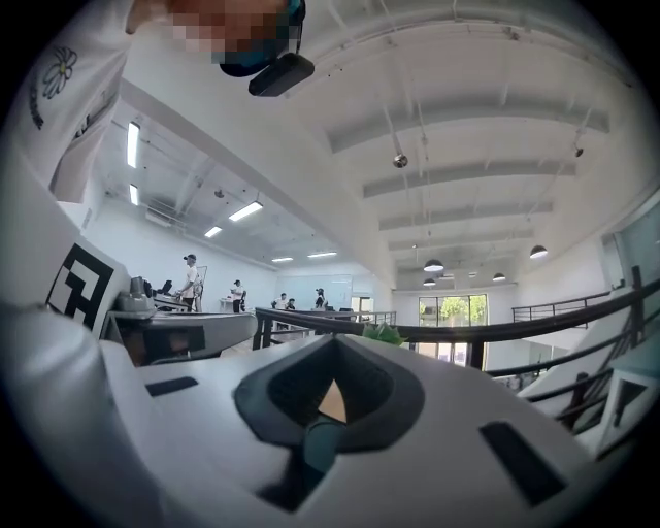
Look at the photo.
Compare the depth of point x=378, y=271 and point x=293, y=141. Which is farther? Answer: point x=378, y=271
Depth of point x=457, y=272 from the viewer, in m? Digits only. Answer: 5.08
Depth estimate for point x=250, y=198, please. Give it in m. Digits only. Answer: 3.70
